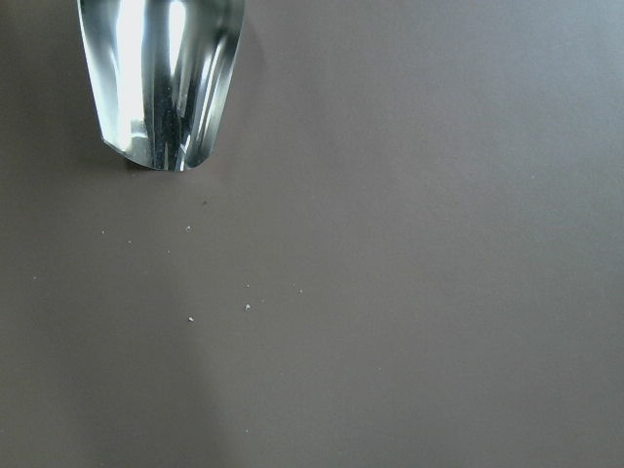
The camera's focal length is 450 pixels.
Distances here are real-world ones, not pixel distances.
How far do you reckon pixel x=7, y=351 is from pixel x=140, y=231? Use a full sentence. The straight-line distance between pixel x=7, y=351 and pixel x=140, y=231 is 0.120 m.
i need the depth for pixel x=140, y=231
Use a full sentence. Measured from the camera, pixel x=140, y=231 is 0.305 m away.
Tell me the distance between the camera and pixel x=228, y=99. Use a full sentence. In camera coordinates, pixel x=228, y=99 has a depth of 0.305 m.
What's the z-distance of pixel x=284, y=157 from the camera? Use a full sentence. From the lens, pixel x=284, y=157 is about 0.309 m away.
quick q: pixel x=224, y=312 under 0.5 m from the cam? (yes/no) yes
